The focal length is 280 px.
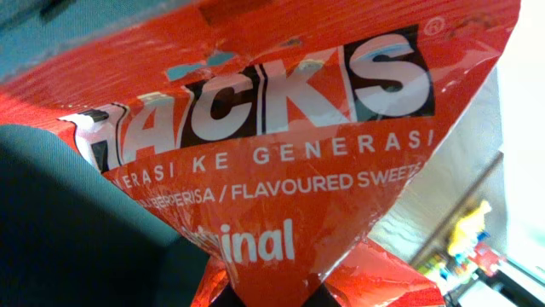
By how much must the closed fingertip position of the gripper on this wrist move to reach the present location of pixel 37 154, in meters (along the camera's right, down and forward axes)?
(-0.135, -0.033, 0.062)

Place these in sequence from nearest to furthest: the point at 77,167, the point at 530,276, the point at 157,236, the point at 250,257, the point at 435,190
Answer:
the point at 250,257 → the point at 77,167 → the point at 157,236 → the point at 435,190 → the point at 530,276

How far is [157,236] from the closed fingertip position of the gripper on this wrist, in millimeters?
167

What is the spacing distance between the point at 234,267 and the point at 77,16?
148mm

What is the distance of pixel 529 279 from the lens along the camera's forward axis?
1.34 metres

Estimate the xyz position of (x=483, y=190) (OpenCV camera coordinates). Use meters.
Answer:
(0.526, 0.093, 0.690)

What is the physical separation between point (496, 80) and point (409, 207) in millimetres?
247

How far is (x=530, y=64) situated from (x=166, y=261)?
568 millimetres

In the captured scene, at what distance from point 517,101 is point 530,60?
0.10m

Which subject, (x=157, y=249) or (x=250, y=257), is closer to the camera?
(x=250, y=257)

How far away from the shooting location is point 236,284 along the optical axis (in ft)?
0.20

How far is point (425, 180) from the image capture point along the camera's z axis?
18.55 inches

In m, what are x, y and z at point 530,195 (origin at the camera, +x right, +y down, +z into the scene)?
(0.731, 0.120, 0.783)

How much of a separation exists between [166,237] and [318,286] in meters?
0.20

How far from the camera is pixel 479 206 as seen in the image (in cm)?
74.4

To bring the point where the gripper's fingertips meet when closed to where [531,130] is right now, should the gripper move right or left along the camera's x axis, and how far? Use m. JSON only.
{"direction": "right", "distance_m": 0.509}

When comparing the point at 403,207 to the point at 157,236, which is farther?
the point at 403,207

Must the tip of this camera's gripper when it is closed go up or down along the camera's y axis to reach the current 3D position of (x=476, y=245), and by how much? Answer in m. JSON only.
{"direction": "down", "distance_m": 0.230}

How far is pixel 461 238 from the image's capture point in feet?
2.41

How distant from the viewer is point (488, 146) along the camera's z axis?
1.823ft

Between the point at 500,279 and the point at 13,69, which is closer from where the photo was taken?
the point at 13,69

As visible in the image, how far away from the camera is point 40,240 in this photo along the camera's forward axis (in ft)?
0.58

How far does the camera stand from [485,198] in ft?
2.43

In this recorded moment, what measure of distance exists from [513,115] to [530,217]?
0.62 metres

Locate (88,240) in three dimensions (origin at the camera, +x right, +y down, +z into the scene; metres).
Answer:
(-0.134, 0.063, 0.197)

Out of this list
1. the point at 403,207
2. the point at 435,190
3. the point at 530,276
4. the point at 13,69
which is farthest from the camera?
the point at 530,276

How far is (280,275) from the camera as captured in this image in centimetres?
6.7
